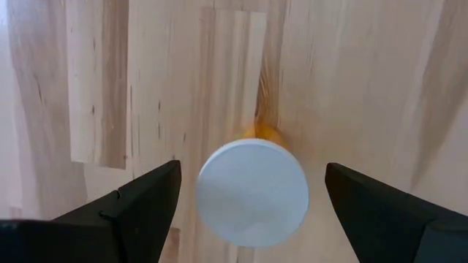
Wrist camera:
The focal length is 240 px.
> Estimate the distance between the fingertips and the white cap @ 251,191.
It's 1.8 cm.
